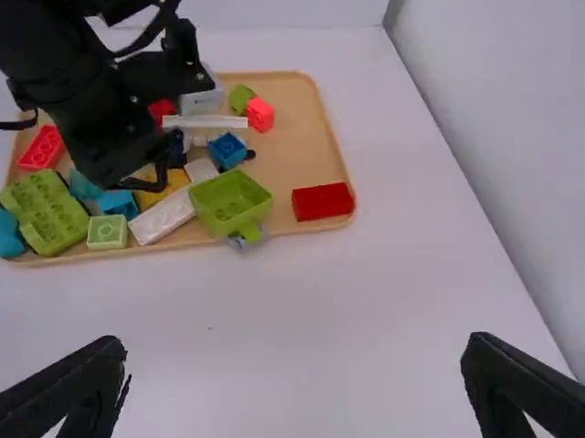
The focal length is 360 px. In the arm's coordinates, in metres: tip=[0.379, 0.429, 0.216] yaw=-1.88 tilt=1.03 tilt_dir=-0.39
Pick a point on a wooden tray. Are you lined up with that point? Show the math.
Wooden tray: at (321, 127)
Where the gripper would land if lowered vertically: (260, 423)
Gap right in the picture ≈ 0.065 m
Gap up in the picture ≈ 0.353 m
Picture right, in the arm's axes = (cos(yaw), sin(yaw)) = (cos(-1.88), sin(-1.88)) = (-0.304, -0.953)
Picture up, in the arm's axes = (-sin(yaw), cos(yaw)) = (0.953, -0.304)
Move = gap right * picture right + gap up * picture up = 0.065 * (-0.304, -0.953) + 0.353 * (0.953, -0.304) = (0.317, -0.169) m
Goal = tip + move = (0.379, 0.429) + (0.317, -0.169) = (0.696, 0.260) m
Distance to move = sqrt(0.317^2 + (-0.169)^2) = 0.359 m
Lined up (within 0.02 m)? 0.359 >= 0.02, so no
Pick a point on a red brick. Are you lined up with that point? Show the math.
Red brick: at (323, 202)
Where the gripper would land if lowered vertically: (260, 423)
Gap right in the picture ≈ 0.057 m
Gap up in the picture ≈ 0.215 m
Picture right, in the arm's axes = (cos(yaw), sin(yaw)) = (cos(-1.88), sin(-1.88)) = (-0.304, -0.953)
Picture up, in the arm's axes = (-sin(yaw), cos(yaw)) = (0.953, -0.304)
Move = gap right * picture right + gap up * picture up = 0.057 * (-0.304, -0.953) + 0.215 * (0.953, -0.304) = (0.188, -0.120) m
Goal = tip + move = (0.379, 0.429) + (0.188, -0.120) = (0.567, 0.309) m
Distance to move = sqrt(0.188^2 + (-0.120)^2) = 0.223 m
Lined up (within 0.02 m)? 0.223 >= 0.02, so no
